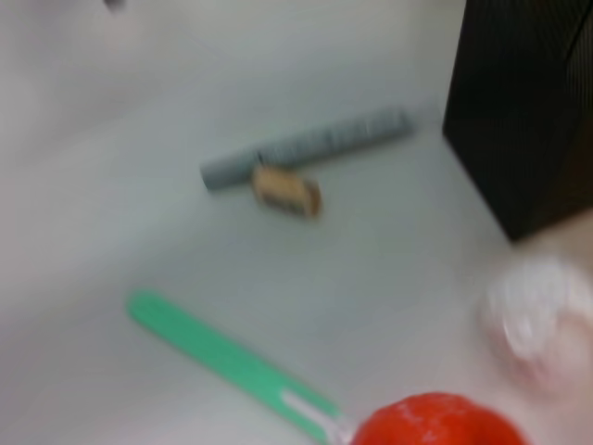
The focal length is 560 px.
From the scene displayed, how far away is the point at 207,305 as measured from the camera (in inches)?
10.91

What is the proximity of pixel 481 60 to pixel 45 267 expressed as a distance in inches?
9.20

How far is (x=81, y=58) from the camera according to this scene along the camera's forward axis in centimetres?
34.8

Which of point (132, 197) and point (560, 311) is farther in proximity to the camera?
point (132, 197)

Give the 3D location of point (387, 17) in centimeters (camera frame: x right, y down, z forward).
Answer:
(5.0, -12.2, 33.5)

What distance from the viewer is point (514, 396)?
9.69 inches

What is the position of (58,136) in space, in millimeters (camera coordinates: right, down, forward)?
(-141, -50, 328)

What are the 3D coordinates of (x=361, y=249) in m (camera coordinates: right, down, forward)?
(0.030, 0.013, 0.280)

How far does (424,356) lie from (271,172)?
4.48 inches

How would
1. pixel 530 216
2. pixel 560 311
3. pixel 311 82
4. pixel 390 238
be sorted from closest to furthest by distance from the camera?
pixel 560 311
pixel 530 216
pixel 390 238
pixel 311 82

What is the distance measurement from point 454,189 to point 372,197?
0.04 m

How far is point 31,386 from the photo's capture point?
271 mm

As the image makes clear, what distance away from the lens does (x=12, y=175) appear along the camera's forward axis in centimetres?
32.1

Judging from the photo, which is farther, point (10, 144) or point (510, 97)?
point (10, 144)

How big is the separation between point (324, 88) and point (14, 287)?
197mm

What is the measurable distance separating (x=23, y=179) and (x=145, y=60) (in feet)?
0.33

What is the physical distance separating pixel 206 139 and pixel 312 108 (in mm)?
63

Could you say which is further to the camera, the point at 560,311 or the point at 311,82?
the point at 311,82

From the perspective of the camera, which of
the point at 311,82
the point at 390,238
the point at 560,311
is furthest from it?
the point at 311,82

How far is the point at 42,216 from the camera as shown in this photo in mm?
308

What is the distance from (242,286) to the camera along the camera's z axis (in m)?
0.28

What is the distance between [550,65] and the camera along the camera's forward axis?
0.18 meters

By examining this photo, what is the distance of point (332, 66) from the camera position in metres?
0.33
